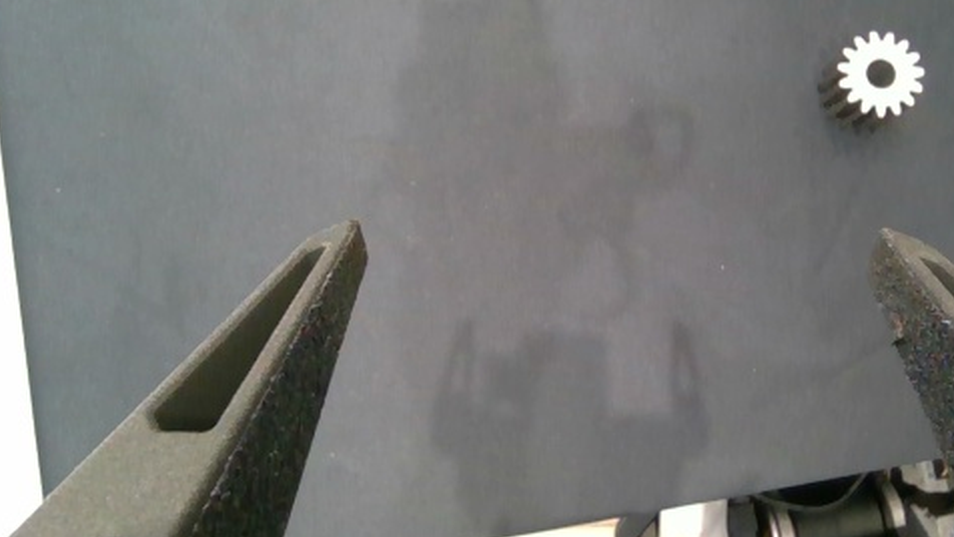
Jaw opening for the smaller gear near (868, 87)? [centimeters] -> 3.9cm
